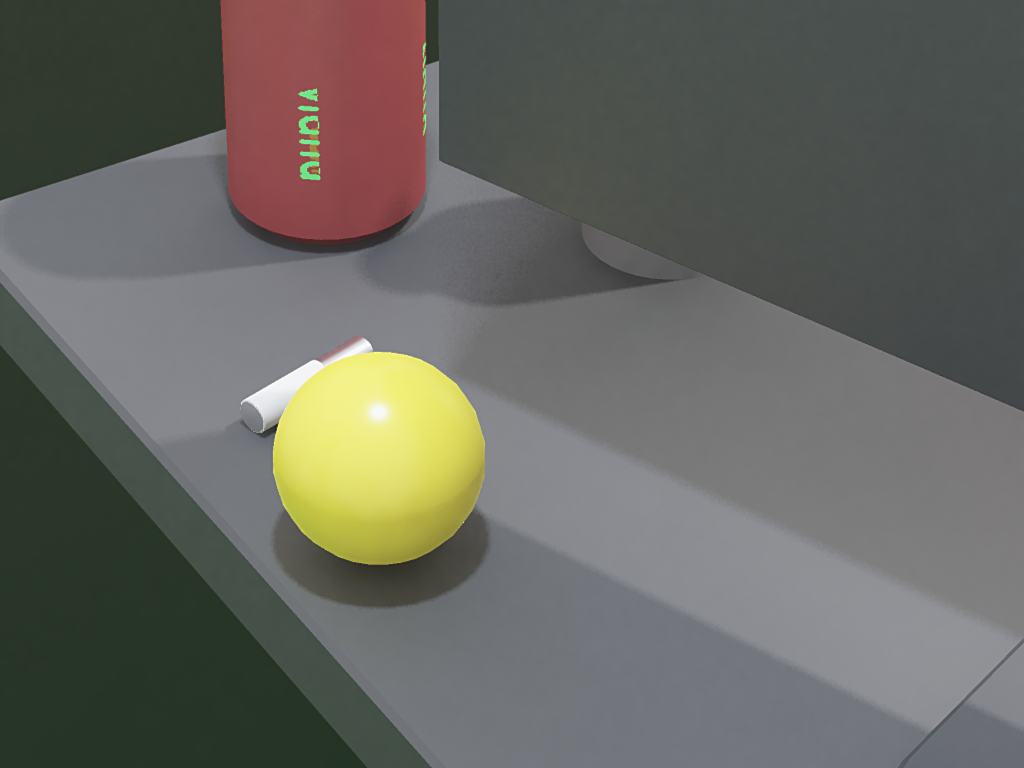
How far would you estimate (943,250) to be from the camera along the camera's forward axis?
0.87m

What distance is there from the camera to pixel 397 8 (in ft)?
3.39

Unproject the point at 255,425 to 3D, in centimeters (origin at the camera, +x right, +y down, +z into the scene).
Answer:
(-7.2, 1.2, 100.0)

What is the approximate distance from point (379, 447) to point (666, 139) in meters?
0.11

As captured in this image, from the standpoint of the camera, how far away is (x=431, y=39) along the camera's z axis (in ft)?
4.99

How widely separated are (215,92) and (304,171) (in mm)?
424

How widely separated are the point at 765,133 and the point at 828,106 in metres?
0.02

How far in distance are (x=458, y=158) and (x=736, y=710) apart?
170mm

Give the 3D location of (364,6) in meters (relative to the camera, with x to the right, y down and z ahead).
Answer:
(-0.043, -0.109, 1.025)

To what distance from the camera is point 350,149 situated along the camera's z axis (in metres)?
1.05

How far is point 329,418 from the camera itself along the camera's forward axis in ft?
3.03

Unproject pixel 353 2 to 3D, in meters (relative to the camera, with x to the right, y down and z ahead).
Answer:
(-0.046, -0.110, 1.022)

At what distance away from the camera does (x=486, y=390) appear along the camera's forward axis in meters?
1.02

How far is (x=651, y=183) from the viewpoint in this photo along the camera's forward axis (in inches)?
36.26

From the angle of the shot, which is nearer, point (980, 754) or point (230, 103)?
point (980, 754)

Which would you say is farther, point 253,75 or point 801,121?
point 253,75

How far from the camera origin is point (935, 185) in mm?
861

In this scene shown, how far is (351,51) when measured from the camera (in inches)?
40.61

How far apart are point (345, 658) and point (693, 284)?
19.7cm

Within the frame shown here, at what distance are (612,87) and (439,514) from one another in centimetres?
12.0
